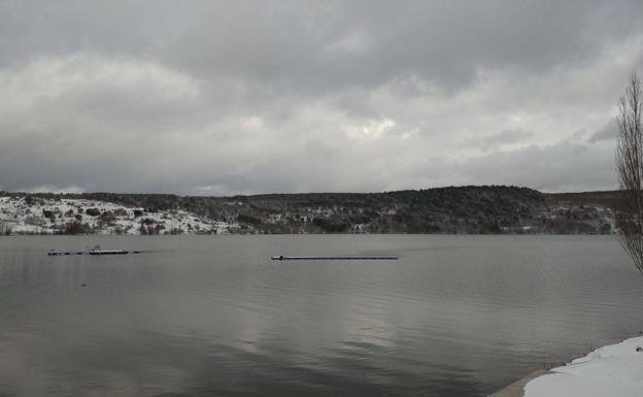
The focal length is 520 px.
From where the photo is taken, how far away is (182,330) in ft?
108

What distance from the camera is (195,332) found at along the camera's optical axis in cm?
3238

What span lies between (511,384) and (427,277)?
5184cm

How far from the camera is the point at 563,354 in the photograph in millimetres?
26609

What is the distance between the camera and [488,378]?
22078mm

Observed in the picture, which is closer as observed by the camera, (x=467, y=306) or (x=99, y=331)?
(x=99, y=331)

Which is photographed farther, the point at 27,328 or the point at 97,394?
the point at 27,328

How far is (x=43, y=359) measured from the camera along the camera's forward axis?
25.2m

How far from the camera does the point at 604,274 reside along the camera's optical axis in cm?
7325

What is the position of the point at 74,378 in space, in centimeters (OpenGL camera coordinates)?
(-1039, -759, -2200)

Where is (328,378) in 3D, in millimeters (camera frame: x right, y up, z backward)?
(284, -7652, -22172)

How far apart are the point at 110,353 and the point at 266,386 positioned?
392 inches

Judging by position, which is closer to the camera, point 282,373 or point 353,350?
point 282,373

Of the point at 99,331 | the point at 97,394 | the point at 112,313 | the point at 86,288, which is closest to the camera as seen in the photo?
the point at 97,394

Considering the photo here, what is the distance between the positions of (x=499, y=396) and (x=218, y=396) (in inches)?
401

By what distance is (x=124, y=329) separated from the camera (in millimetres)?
33219

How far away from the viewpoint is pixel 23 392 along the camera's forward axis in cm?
2017

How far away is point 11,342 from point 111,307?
14353 millimetres

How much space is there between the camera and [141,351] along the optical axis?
26953 millimetres

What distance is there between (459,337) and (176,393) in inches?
680

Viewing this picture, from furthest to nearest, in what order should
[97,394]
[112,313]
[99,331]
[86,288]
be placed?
[86,288]
[112,313]
[99,331]
[97,394]

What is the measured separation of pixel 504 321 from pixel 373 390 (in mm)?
19281

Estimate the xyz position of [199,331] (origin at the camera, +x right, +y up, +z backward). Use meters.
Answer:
(-7.65, -8.32, -32.72)
